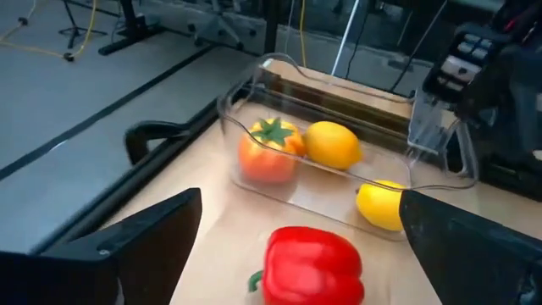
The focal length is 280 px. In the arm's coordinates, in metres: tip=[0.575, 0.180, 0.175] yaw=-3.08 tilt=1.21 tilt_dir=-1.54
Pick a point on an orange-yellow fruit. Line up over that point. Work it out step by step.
Orange-yellow fruit: at (333, 145)
Spot straight below the gripper: below the image
Offset right in the image ≈ 0.072 m
Offset up in the image ≈ 0.189 m
Image right, in the arm's axes = (cos(yaw), sin(yaw)) = (cos(-3.08), sin(-3.08)) = (-0.998, -0.062)
Image up, in the arm's axes = (-sin(yaw), cos(yaw)) = (0.062, -0.998)
Move = offset right · image right + offset up · image up = 0.072 · (-0.998, -0.062) + 0.189 · (0.062, -0.998) = (-0.060, -0.193) m
Goal = tip + move = (0.575, 0.180) + (-0.060, -0.193) = (0.515, -0.013) m
Length of the move = √((-0.060)² + (-0.193)²) = 0.202 m
Lined up already (within 0.02 m)? 0.202 ≥ 0.02, so no
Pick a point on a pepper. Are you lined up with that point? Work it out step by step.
Pepper: at (309, 267)
Spot straight below the gripper: below the image
Offset right in the image ≈ 0.026 m
Offset up in the image ≈ 0.027 m
Image right, in the arm's axes = (cos(yaw), sin(yaw)) = (cos(-3.08), sin(-3.08)) = (-0.998, -0.062)
Image up, in the arm's axes = (-sin(yaw), cos(yaw)) = (0.062, -0.998)
Move = offset right · image right + offset up · image up = 0.026 · (-0.998, -0.062) + 0.027 · (0.062, -0.998) = (-0.024, -0.029) m
Goal = tip + move = (0.575, 0.180) + (-0.024, -0.029) = (0.551, 0.151) m
Length of the move = √((-0.024)² + (-0.029)²) = 0.038 m
Lined up (within 0.02 m)? 0.038 ≥ 0.02, so no
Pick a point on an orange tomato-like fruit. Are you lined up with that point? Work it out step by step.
Orange tomato-like fruit: at (270, 152)
Spot straight below the gripper: below the image
Offset right in the image ≈ -0.004 m
Offset up in the image ≈ 0.159 m
Image right, in the arm's axes = (cos(yaw), sin(yaw)) = (cos(-3.08), sin(-3.08)) = (-0.998, -0.062)
Image up, in the arm's axes = (-sin(yaw), cos(yaw)) = (0.062, -0.998)
Move = offset right · image right + offset up · image up = -0.004 · (-0.998, -0.062) + 0.159 · (0.062, -0.998) = (0.014, -0.158) m
Goal = tip + move = (0.575, 0.180) + (0.014, -0.158) = (0.589, 0.022) m
Length of the move = √(0.014² + (-0.158)²) = 0.159 m
Lined up (within 0.02 m)? 0.159 ≥ 0.02, so no
